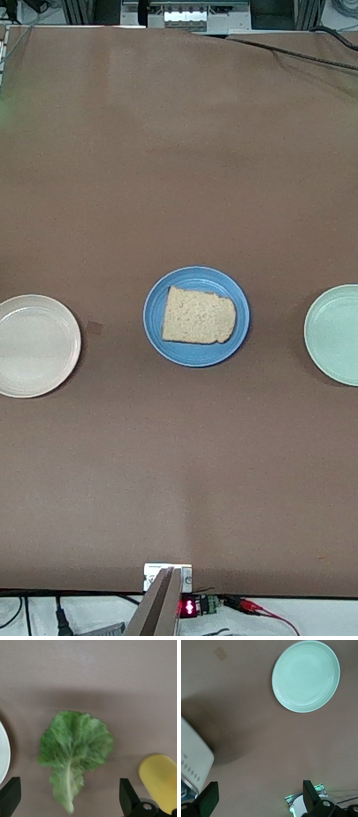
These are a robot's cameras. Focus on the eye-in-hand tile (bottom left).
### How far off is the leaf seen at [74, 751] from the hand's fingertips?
114 mm

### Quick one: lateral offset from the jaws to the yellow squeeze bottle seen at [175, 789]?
right: 130 mm

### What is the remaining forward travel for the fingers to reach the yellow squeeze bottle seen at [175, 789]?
45 mm

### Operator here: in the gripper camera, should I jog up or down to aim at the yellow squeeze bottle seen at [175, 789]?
down

